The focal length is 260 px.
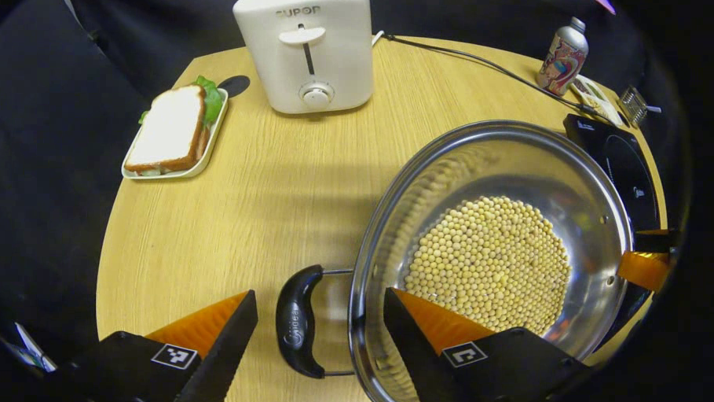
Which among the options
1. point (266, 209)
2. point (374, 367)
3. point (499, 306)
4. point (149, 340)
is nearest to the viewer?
point (149, 340)

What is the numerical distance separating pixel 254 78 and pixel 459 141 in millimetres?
308

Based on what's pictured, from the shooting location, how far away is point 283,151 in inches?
9.67

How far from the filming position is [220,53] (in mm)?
356

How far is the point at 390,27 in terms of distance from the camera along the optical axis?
13.95 inches

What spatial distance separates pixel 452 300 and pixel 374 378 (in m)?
0.092

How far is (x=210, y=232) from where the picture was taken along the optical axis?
208 millimetres

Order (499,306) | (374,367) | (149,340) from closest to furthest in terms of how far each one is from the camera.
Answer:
(149,340)
(374,367)
(499,306)

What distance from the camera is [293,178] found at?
0.232m

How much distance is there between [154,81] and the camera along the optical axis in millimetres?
392

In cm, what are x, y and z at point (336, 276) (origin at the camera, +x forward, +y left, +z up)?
(19.4, 1.5, -6.9)

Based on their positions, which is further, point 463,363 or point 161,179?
point 161,179

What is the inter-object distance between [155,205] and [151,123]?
4.69 inches

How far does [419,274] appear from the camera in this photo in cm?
18.0

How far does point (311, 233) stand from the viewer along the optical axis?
0.208 m

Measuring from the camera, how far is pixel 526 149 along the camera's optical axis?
166 millimetres

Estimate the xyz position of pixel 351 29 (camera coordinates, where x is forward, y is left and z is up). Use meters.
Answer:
(0.160, -0.001, 0.157)

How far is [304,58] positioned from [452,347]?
24.3cm

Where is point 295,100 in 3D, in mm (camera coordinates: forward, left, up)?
(233, 60, 117)

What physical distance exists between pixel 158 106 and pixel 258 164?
182 millimetres

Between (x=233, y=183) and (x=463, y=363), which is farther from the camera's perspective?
(x=233, y=183)

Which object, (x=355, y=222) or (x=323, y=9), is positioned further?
(x=355, y=222)

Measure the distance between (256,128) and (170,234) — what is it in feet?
0.544
